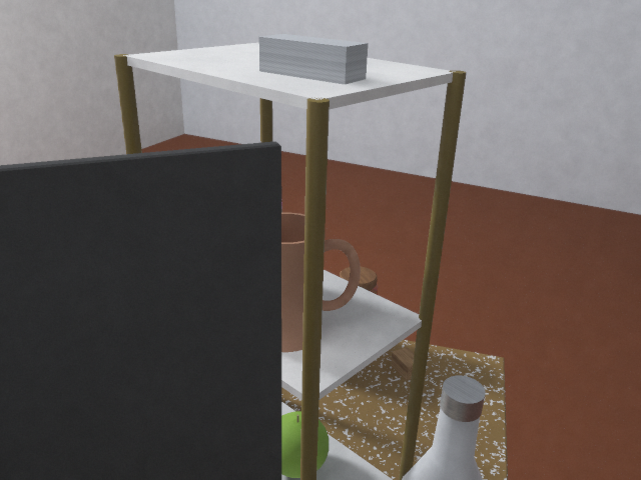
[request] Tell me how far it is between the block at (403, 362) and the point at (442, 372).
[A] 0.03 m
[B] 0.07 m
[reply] [B]
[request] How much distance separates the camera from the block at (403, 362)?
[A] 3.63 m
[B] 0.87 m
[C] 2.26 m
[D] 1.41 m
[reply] [B]
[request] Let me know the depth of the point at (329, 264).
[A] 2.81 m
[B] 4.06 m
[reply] [A]
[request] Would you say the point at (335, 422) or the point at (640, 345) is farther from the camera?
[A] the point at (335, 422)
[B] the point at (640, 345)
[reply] [B]
